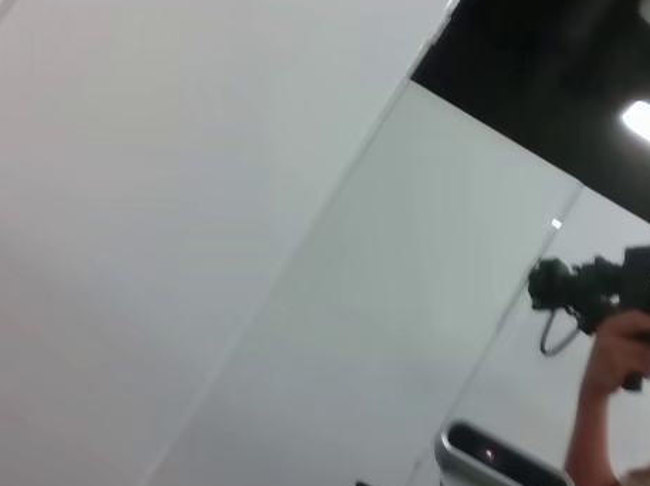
<question>If I'm looking through this camera, how far away is the spot at column 561, row 9 (mm)? Reply in plain English.</question>
<answer>From the viewpoint of this photo, the spot at column 561, row 9 is 3160 mm away.</answer>
<question>Check if the spot at column 83, row 294 is closer to camera than the spot at column 464, row 131. (Y/N)</question>
<answer>Y</answer>
<question>does the spot at column 78, row 461 sit closer to the lens than the spot at column 470, row 169 does
(Y/N)</question>
<answer>Y</answer>
<question>What's the camera depth reading for the spot at column 305, row 105 (mm)? Reply in plain English.</question>
<answer>The camera is separated from the spot at column 305, row 105 by 940 mm.</answer>
<question>camera to the spot at column 311, row 167 distance pls
(in mm) Reply in plain English.</question>
<answer>The spot at column 311, row 167 appears at a camera distance of 934 mm.</answer>
